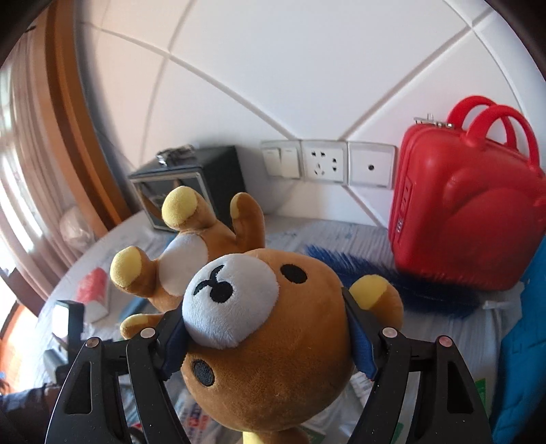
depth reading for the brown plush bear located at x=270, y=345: 78 millimetres
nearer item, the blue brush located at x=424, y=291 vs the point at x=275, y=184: the blue brush located at x=424, y=291
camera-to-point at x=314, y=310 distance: 88 millimetres
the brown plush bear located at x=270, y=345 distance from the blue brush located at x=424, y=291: 286 millimetres
